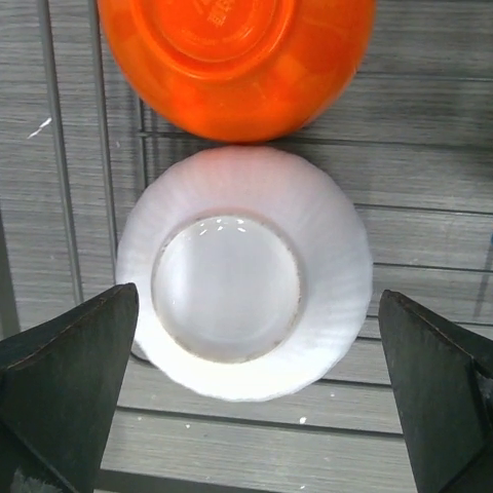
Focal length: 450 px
In the frame, the orange bowl at (x=237, y=66) relative to the dish rack at (x=450, y=125) is on the left.
The horizontal direction the dish rack at (x=450, y=125) must move in the image to reach the white bowl at (x=247, y=259) is left.
In terms of distance from the viewer, the orange bowl at (x=237, y=66) is, compared with the dish rack at (x=450, y=125), closer.
The vertical direction in the picture that takes the white bowl at (x=247, y=259) to the dish rack at (x=450, y=125) is up.
The vertical direction in the picture that takes the orange bowl at (x=237, y=66) to the white bowl at (x=247, y=259) is down.
